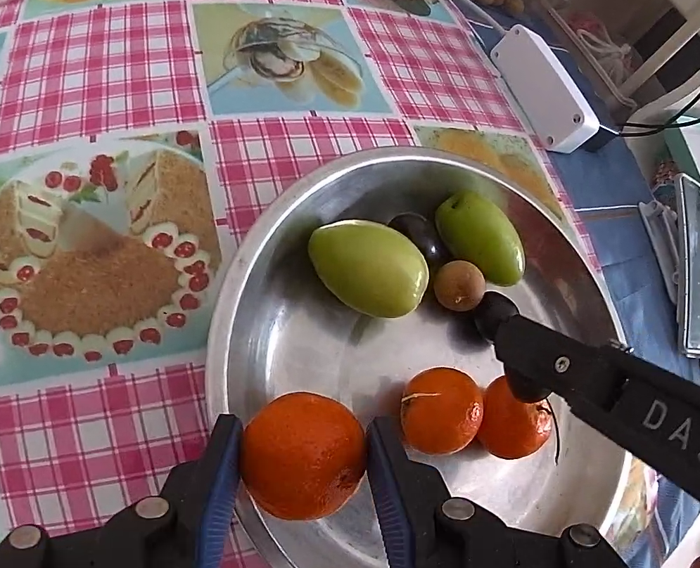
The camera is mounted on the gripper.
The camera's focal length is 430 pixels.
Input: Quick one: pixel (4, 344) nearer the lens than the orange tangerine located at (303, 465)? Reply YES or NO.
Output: NO
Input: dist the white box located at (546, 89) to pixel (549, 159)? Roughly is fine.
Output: Approximately 6 cm
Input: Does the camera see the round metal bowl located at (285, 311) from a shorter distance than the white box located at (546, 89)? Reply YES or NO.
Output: YES
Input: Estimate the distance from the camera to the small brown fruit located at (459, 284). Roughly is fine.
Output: Approximately 20 cm
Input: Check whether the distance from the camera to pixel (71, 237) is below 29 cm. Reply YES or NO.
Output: YES
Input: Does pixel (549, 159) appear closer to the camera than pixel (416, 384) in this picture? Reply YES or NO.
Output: NO
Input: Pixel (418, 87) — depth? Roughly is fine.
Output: Approximately 28 cm
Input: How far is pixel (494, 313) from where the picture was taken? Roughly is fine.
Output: Approximately 20 cm
